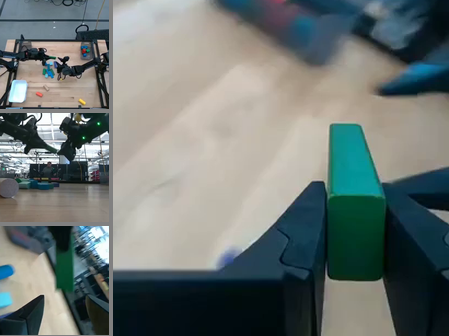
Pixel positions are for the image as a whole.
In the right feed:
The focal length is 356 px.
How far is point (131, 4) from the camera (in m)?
0.395
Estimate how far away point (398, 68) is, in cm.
56.5
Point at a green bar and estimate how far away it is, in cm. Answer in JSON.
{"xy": [355, 202], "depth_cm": 8.4}
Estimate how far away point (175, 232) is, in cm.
25.6
